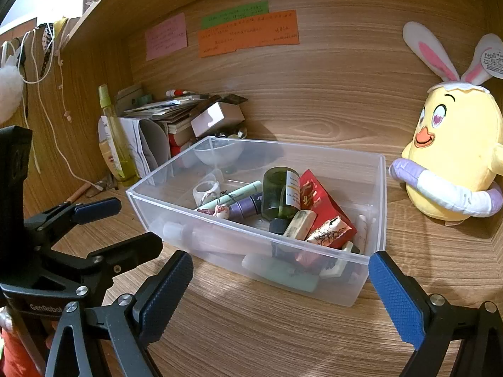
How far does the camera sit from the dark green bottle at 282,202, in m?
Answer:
0.214 m.
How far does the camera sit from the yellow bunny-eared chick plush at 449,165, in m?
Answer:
0.173 m.
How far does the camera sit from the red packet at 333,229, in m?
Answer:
0.176 m.
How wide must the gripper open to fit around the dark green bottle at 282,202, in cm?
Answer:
3.7 cm.
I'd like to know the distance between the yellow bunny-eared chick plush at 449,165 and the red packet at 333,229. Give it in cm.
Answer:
14.2 cm.
